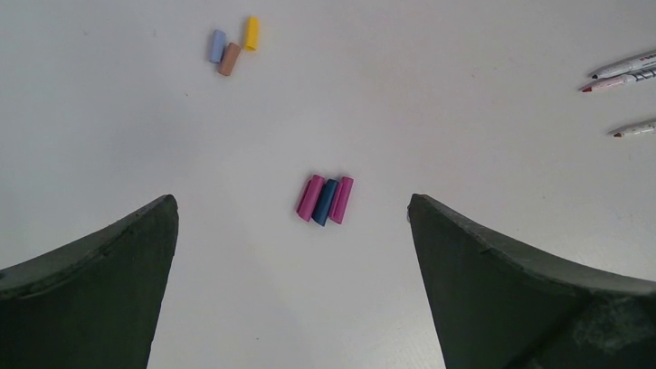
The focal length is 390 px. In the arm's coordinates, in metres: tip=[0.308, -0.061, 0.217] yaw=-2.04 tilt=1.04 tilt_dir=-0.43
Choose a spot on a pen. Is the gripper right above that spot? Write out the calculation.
Pen: at (628, 79)
Where the gripper would land: (312, 213)
Error right in the image ~ 0.282 m
Error up in the image ~ 0.115 m
Image right, in the arm's axes = (cos(yaw), sin(yaw)) = (cos(-2.04), sin(-2.04)) = (-0.452, -0.892)
Image up, in the arm's axes = (-sin(yaw), cos(yaw)) = (0.892, -0.452)
Move = error right * image right + error up * image up = 0.282 * (-0.452, -0.892) + 0.115 * (0.892, -0.452) = (-0.025, -0.304) m
Goal = tip + move = (0.308, -0.061) + (-0.025, -0.304) = (0.283, -0.365) m
Distance to move = sqrt((-0.025)**2 + (-0.304)**2) = 0.305 m
Lined up (within 0.02 m)? 0.305 >= 0.02, so no
